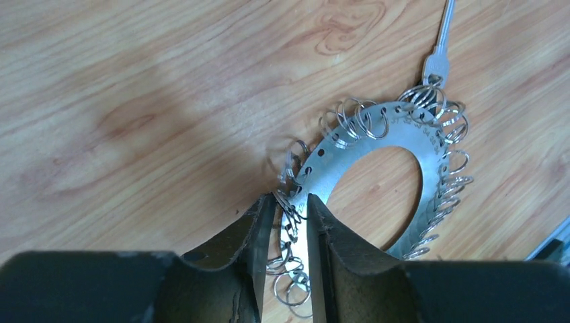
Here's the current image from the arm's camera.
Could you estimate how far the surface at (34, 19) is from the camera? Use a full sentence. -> The surface at (34, 19) is at a depth of 89 mm.
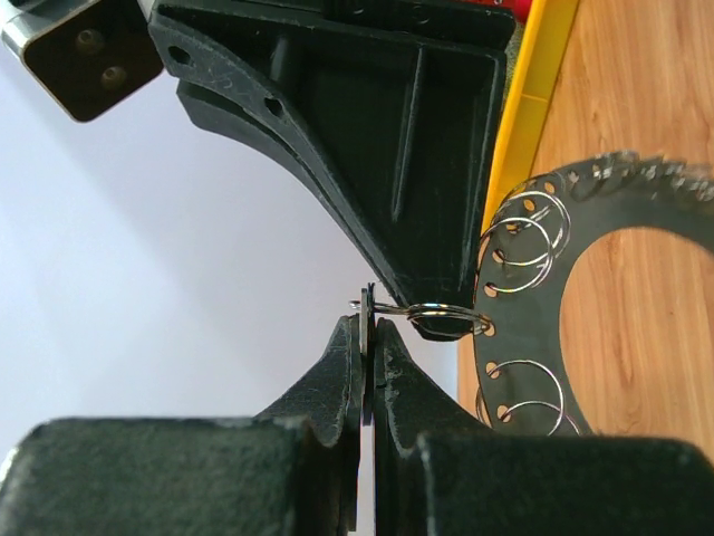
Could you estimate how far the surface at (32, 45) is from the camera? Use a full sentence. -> The surface at (32, 45) is at a depth of 146 mm.
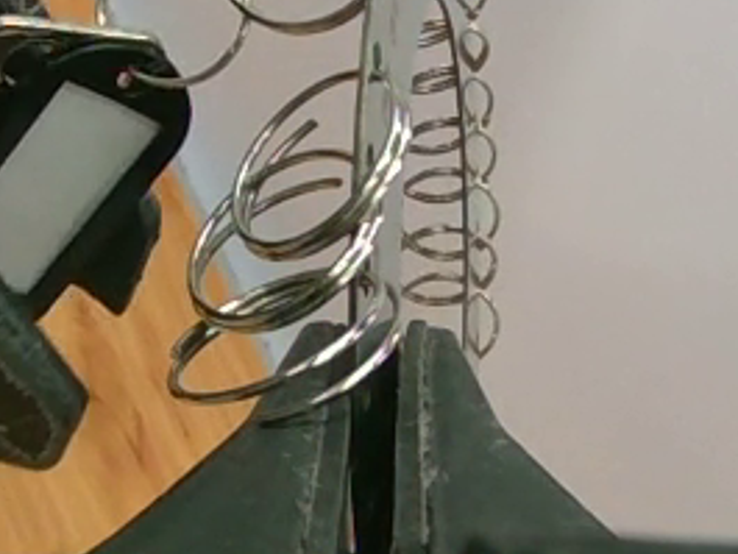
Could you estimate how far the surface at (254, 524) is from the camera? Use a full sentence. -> The surface at (254, 524) is at a depth of 87 mm.
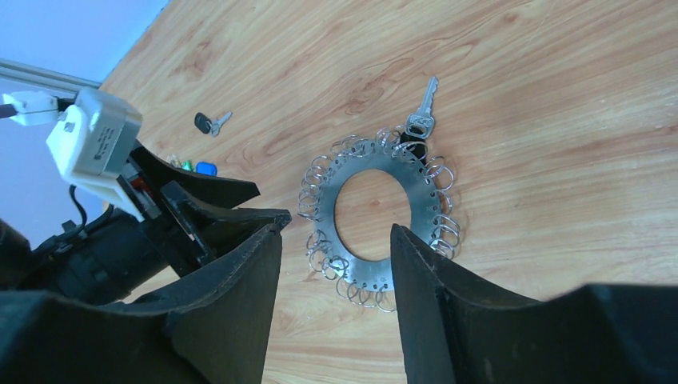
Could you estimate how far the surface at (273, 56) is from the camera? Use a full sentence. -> The surface at (273, 56) is at a depth of 421 mm.
